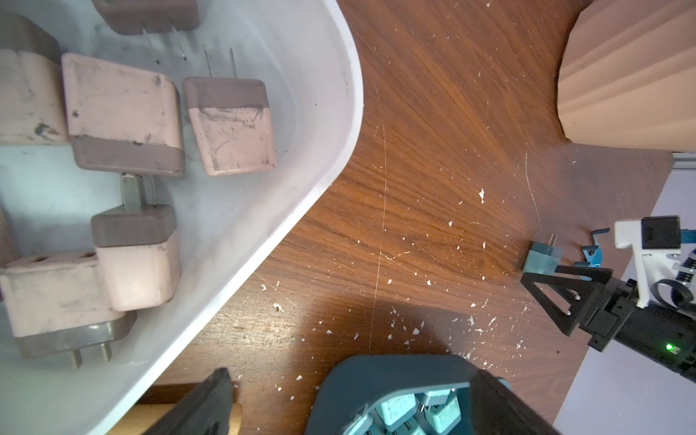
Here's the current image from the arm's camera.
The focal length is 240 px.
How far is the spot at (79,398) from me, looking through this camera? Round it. 13 centimetres
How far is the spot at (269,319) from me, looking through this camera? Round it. 20 centimetres
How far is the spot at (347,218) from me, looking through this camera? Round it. 21 centimetres
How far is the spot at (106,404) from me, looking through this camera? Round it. 12 centimetres
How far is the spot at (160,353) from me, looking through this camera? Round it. 12 centimetres
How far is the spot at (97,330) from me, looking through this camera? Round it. 13 centimetres
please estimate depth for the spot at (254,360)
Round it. 20 centimetres
